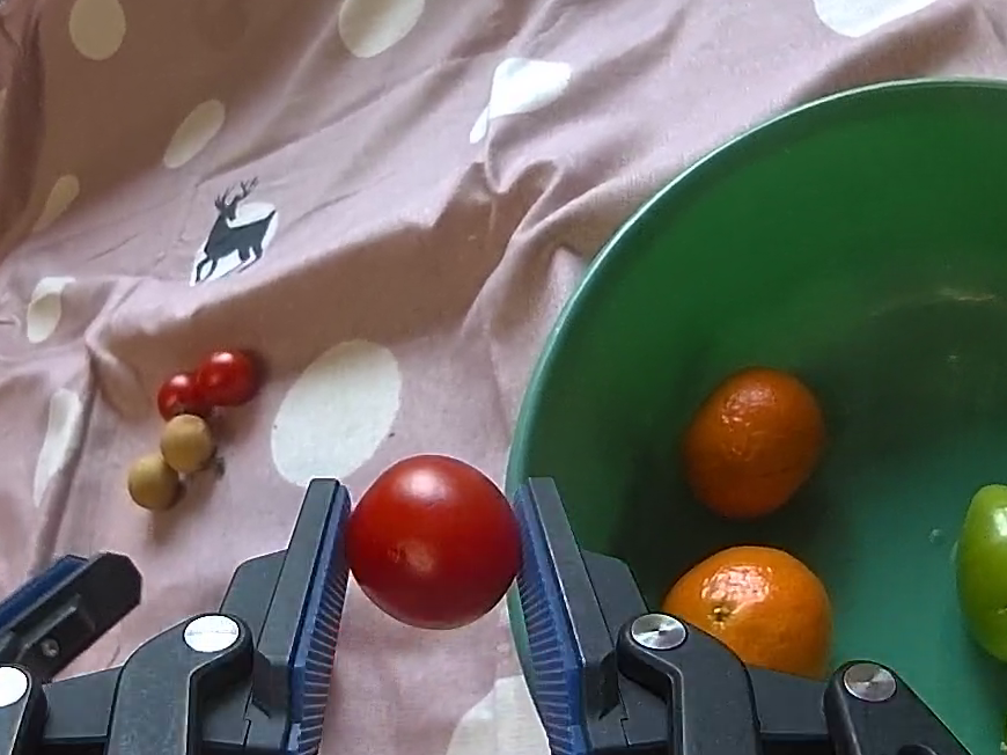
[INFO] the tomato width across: 28 millimetres
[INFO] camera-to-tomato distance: 106 millimetres
